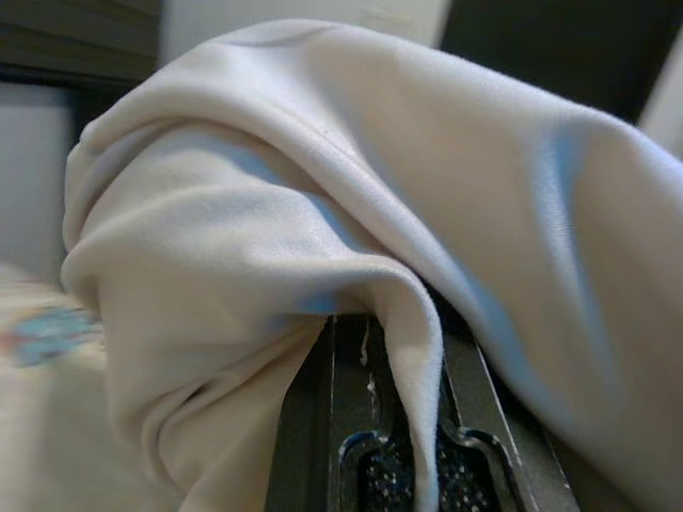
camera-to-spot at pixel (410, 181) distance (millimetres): 80
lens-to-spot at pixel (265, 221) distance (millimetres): 76
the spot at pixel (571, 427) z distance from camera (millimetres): 63
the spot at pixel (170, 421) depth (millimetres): 105
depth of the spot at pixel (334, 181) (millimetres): 77
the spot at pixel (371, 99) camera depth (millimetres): 90
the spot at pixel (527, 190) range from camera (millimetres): 66
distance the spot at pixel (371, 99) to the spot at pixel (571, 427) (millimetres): 69
